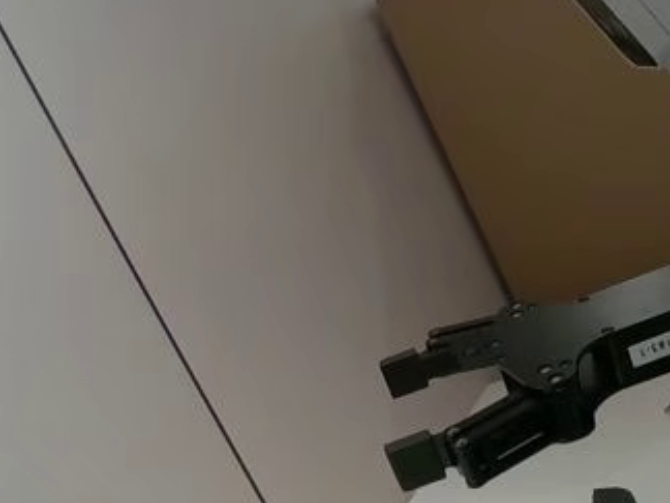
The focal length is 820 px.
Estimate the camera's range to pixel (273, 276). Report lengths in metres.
0.779 m.
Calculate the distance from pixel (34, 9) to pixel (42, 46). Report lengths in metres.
0.032 m.
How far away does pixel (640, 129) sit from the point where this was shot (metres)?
0.962 m.
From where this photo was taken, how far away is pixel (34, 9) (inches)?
25.9 in.
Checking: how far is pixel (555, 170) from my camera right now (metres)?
1.031 m.
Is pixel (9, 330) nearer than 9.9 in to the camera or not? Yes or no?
No.
